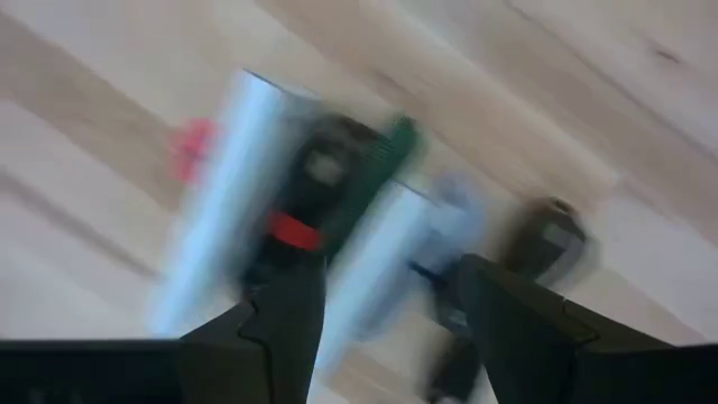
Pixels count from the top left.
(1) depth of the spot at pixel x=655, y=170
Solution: 0.201m
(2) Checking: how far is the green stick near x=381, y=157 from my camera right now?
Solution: 0.197m
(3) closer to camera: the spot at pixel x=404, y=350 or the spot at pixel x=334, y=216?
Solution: The spot at pixel x=334, y=216
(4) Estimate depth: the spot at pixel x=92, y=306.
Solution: 0.253m
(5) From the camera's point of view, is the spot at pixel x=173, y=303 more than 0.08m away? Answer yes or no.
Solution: Yes
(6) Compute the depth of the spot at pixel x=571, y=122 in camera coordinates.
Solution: 0.200m
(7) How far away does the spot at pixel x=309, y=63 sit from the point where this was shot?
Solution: 0.206m
